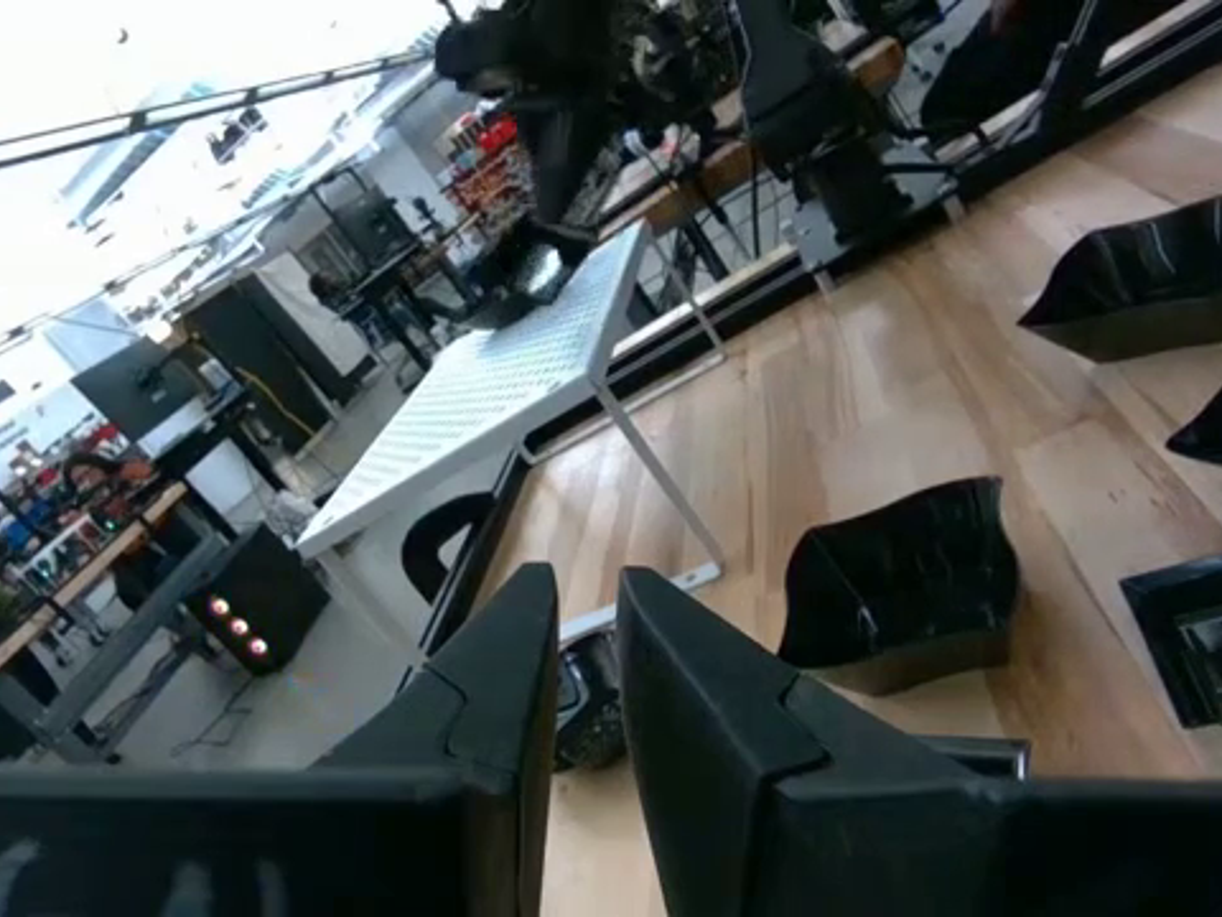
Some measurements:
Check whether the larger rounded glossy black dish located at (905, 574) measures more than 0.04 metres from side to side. Yes.
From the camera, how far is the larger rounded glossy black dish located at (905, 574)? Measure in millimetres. ~346 millimetres.
